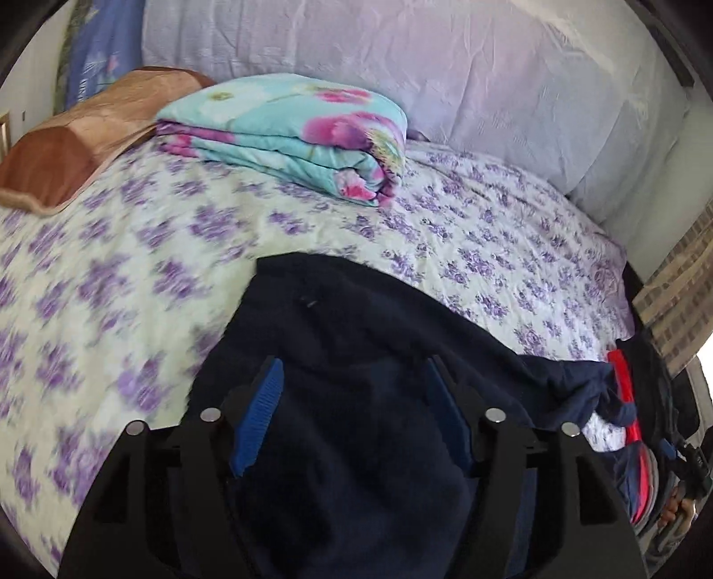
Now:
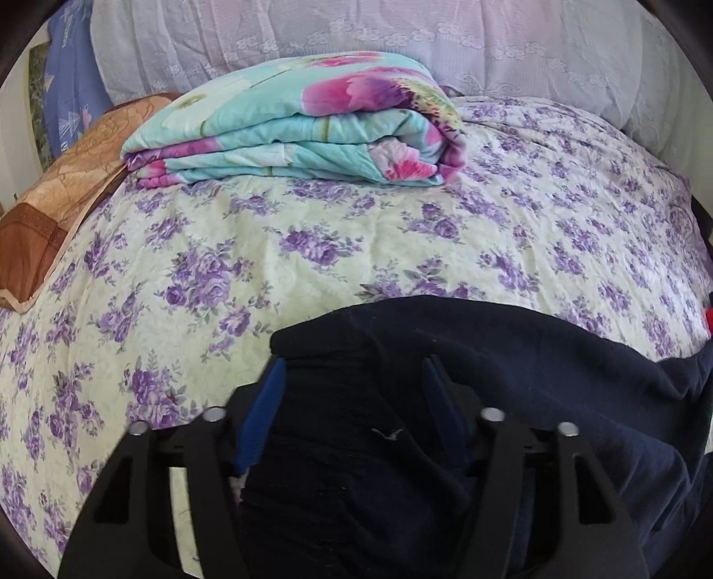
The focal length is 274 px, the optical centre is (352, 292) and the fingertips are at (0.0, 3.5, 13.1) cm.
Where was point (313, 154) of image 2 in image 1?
[298, 167]
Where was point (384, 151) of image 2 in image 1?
[343, 177]
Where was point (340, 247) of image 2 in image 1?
[301, 227]
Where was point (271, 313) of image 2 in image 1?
[257, 249]
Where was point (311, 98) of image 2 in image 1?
[308, 129]
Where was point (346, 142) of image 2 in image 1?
[321, 165]
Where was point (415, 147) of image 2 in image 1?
[364, 179]
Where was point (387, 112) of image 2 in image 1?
[353, 151]
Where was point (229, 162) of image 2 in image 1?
[240, 155]
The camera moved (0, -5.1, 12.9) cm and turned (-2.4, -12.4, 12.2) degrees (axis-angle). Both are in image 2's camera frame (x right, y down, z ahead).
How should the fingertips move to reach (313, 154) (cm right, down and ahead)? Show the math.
In image 1: (298, 167)
Lens distortion: too large to triangulate
Depth by eye: about 24.3 cm
Right of the camera: about -3.9 cm
Down from the camera: about -13.5 cm
From the fingertips = (right, down, depth) - fingertips = (-3.9, -13.5, 24.3) - (0.0, 3.5, 13.1) = (-3.9, -17.0, 11.2) cm
Would the fingertips close on that exact spot? no
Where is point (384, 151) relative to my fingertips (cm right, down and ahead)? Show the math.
In image 1: (343, 177)
Lens distortion: too large to triangulate
Depth by eye: about 22.6 cm
Right of the camera: about 2.9 cm
Down from the camera: about -12.9 cm
From the fingertips = (right, down, depth) - fingertips = (2.9, -12.9, 22.6) - (0.0, 3.5, 13.1) = (2.9, -16.4, 9.5) cm
Would the fingertips close on that exact spot? no
